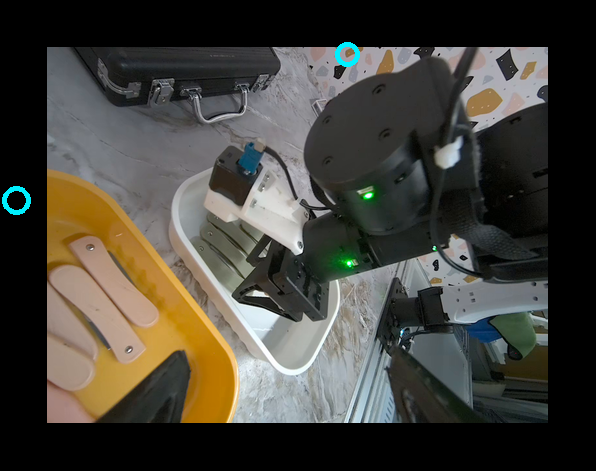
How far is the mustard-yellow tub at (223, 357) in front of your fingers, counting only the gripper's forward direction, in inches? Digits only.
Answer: 2.8
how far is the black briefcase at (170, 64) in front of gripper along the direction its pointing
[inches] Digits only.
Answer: 9.6
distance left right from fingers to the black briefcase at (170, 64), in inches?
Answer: 5.3 left
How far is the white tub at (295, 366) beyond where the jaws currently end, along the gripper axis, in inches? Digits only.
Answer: 3.9
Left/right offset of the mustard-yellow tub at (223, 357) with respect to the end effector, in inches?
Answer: 2.4 left
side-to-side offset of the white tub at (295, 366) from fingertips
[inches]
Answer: 0.3 right
